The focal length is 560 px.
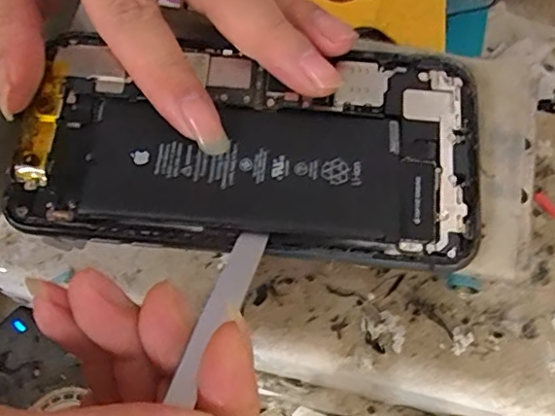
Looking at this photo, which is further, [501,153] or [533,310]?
[533,310]

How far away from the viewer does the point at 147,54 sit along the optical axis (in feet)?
0.589

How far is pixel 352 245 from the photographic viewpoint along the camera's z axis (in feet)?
0.570

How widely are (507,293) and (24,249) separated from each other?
0.652 feet

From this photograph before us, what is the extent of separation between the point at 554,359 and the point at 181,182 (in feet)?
0.512

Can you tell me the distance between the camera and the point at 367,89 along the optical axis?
0.193 meters

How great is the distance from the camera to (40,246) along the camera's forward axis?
9.18 inches

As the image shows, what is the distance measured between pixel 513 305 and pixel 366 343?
0.061 meters

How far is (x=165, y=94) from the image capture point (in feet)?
0.586

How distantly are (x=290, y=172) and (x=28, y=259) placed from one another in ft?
0.405

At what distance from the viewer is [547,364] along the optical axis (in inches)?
8.57

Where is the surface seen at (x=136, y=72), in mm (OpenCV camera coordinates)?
(-46, -44, 182)

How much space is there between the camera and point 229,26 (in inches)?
7.31

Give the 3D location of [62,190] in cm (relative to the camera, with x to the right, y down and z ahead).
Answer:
(-7.0, -0.6, 18.2)

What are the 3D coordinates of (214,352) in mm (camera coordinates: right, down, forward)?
(-15, 35, 135)

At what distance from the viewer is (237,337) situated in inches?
5.36

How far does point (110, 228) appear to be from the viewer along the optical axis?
0.175 m

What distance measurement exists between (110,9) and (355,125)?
8.8 cm

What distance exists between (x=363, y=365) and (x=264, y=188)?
0.283 feet

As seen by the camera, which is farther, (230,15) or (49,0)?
(49,0)
